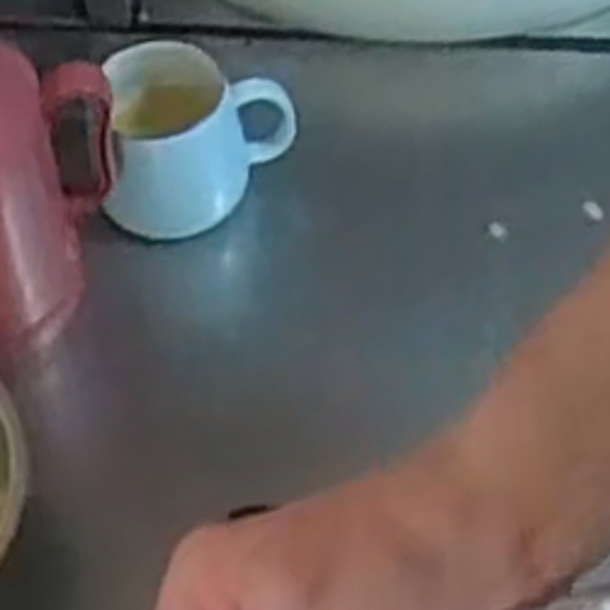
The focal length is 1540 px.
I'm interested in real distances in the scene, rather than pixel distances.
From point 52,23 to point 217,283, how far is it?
0.233 m

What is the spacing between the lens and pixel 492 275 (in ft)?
2.993

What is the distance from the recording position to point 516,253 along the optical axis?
0.920 meters

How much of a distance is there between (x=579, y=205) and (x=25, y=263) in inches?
13.23

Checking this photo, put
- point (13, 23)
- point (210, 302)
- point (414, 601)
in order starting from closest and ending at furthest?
point (414, 601) → point (210, 302) → point (13, 23)

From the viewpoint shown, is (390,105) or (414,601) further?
(390,105)

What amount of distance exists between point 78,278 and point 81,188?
0.055 m

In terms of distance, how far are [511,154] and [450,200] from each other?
5.4cm

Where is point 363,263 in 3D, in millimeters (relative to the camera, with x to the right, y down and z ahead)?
(34, -25, 918)

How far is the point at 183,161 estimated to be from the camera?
86.6 cm

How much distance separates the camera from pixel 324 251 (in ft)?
3.017

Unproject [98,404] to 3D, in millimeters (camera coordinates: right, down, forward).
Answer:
(-111, 53, 828)

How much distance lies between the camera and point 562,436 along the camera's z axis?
44.5 cm

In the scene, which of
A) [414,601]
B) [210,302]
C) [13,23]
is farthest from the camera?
[13,23]

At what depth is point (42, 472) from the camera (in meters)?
0.787

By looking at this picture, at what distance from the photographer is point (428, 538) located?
430 mm

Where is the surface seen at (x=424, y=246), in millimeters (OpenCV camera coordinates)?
(71, -35, 926)

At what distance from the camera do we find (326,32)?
3.277 ft

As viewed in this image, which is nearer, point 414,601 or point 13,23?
point 414,601

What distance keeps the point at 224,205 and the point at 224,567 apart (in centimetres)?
48.5

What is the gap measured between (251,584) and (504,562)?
0.229 feet

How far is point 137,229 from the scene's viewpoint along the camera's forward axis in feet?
2.882
